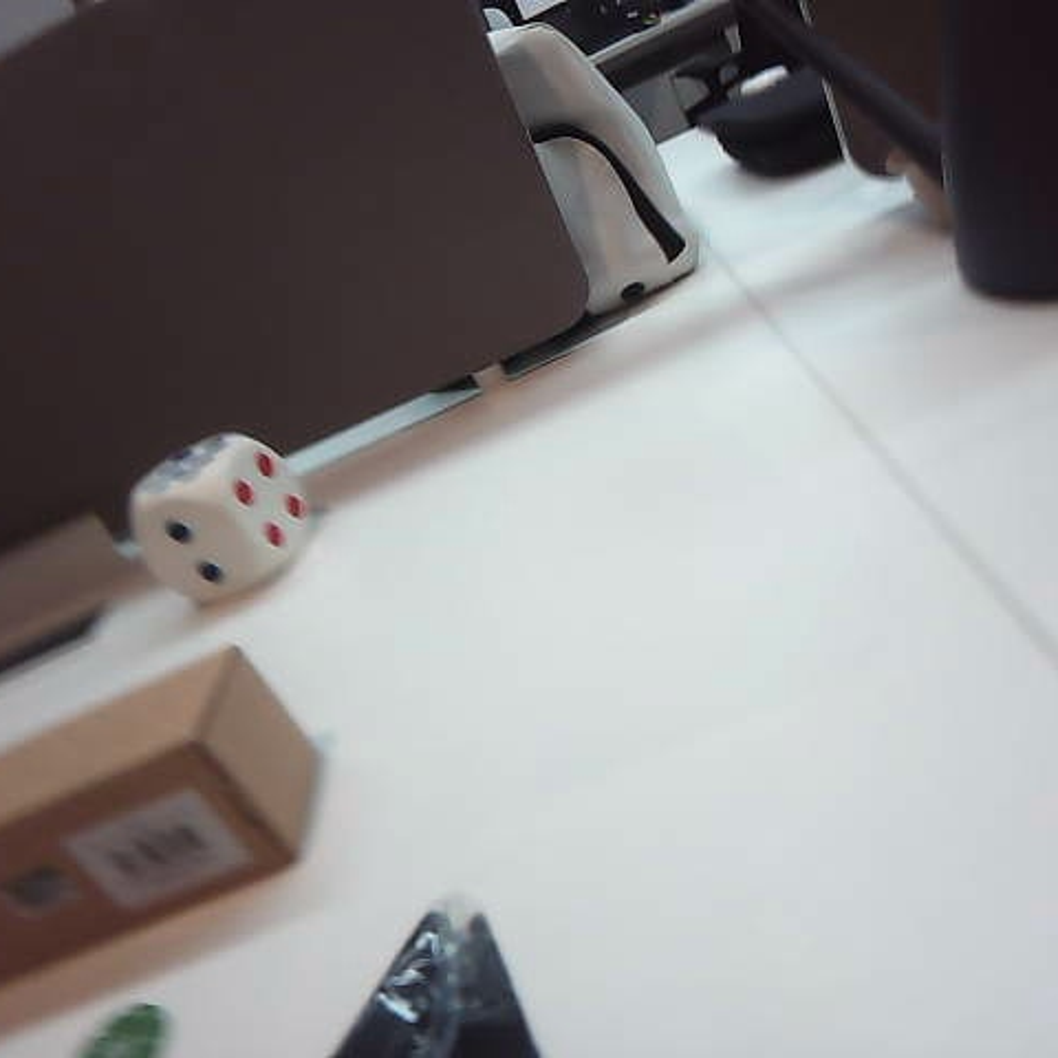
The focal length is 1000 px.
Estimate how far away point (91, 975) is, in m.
0.39
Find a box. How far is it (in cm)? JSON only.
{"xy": [166, 799], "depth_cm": 37.4}
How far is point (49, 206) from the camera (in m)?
0.69
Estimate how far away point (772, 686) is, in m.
0.35
